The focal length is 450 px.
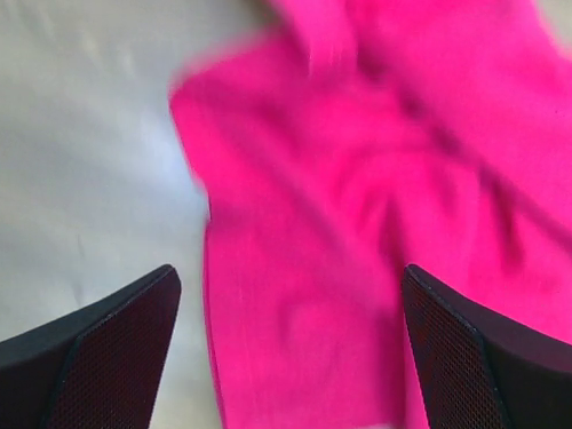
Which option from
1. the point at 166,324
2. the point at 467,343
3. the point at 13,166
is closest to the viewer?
the point at 467,343

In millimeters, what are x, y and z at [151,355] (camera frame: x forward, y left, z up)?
(126, 38, -40)

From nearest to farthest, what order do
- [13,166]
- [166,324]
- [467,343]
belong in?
[467,343] < [166,324] < [13,166]

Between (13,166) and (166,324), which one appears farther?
(13,166)

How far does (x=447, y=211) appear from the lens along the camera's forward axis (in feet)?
0.839

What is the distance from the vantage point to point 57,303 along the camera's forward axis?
0.245 m

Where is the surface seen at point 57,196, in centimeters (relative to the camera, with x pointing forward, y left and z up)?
(24.5, 12.2, 1.0)

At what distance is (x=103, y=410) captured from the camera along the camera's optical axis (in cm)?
9.7

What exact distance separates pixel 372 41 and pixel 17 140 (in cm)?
19.9

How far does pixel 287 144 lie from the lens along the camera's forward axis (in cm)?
25.0

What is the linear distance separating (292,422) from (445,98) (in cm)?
20.5

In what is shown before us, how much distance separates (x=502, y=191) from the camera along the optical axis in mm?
259

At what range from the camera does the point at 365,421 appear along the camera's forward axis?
25.4 cm

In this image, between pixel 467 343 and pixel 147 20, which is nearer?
pixel 467 343

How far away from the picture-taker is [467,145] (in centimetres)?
25.6

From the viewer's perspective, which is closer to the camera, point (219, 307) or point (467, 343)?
point (467, 343)

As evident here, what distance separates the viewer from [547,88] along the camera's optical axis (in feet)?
0.843

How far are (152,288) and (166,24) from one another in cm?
17.6

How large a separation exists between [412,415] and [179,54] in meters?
0.240

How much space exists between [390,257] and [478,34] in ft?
0.449

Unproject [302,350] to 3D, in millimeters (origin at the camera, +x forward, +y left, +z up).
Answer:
(252, -10, -77)

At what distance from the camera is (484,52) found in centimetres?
25.1

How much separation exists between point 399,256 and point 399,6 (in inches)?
5.55
